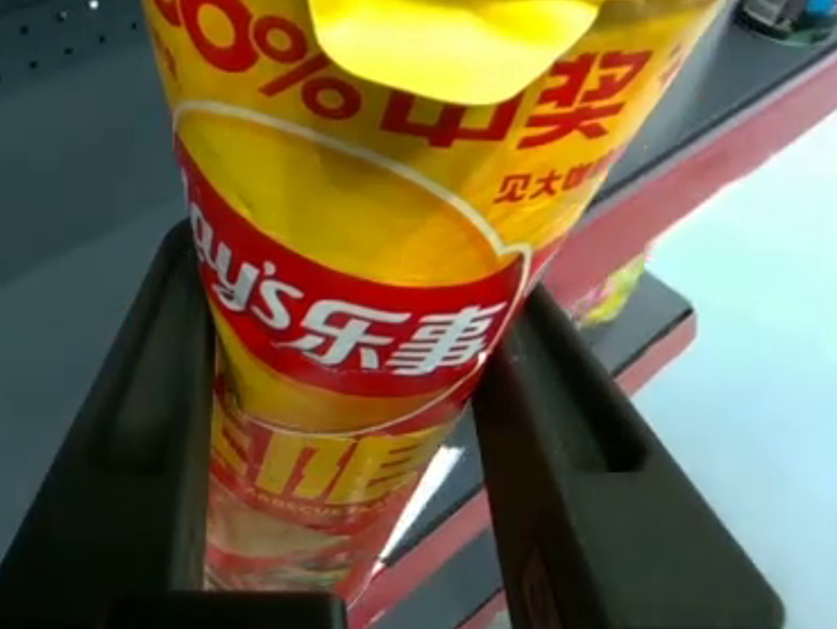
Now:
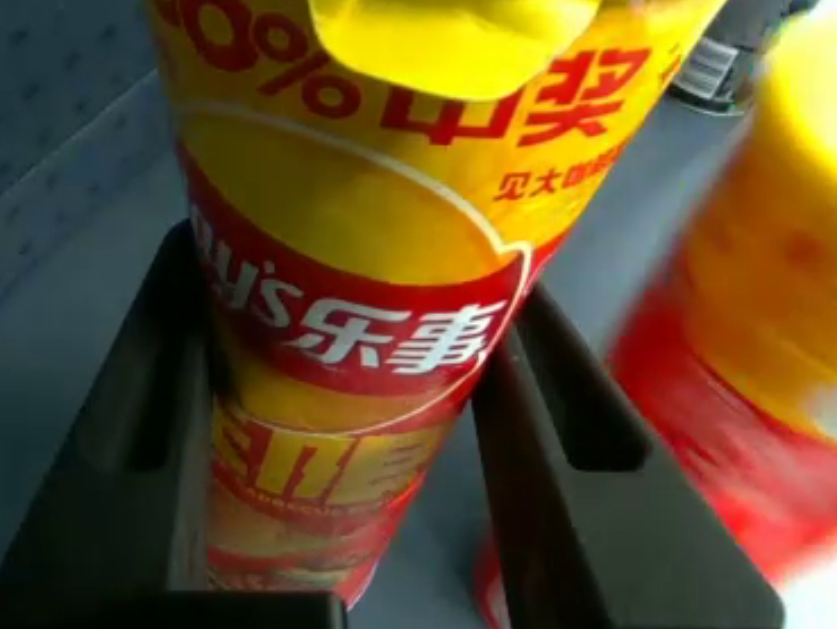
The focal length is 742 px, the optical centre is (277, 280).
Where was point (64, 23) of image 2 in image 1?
out of view
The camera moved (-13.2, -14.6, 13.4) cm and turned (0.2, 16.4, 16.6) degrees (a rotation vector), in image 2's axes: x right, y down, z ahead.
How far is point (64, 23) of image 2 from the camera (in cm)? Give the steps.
Match in image 1: out of view, so can't triangulate
Depth by eye ≈ 33.8 cm
